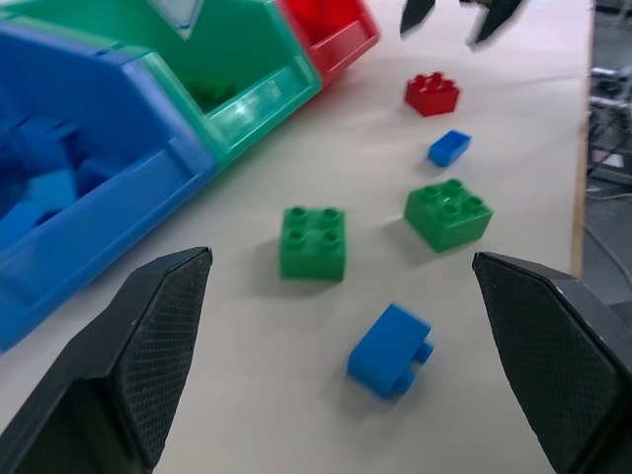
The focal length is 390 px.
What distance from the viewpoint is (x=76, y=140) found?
23.2cm

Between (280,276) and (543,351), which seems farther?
(280,276)

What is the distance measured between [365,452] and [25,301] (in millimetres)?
138

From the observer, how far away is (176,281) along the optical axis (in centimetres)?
7.8

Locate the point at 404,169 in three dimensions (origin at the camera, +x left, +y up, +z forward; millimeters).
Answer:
(-60, 47, 264)

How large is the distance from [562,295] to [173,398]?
0.076 meters

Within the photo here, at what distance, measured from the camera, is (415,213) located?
0.221 m

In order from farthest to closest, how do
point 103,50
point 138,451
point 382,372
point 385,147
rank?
point 385,147
point 103,50
point 382,372
point 138,451

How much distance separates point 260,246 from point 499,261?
0.465ft

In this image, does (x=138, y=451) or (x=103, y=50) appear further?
(x=103, y=50)

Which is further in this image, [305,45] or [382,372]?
[305,45]

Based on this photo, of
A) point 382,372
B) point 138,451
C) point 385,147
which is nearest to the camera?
point 138,451

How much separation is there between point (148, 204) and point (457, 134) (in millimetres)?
208

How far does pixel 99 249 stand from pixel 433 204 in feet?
0.544

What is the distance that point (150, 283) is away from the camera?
0.073 metres

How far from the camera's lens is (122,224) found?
175 millimetres

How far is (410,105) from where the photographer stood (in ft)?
1.063

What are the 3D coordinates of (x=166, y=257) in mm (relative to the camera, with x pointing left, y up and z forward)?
(34, -4, 89)

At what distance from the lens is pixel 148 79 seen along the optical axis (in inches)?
7.67

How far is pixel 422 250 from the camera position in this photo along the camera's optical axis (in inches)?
8.38

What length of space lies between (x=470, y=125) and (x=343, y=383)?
234 mm

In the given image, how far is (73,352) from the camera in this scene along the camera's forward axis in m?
0.060

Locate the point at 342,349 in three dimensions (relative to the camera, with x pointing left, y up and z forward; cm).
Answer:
(-1.2, -4.8, 16.9)
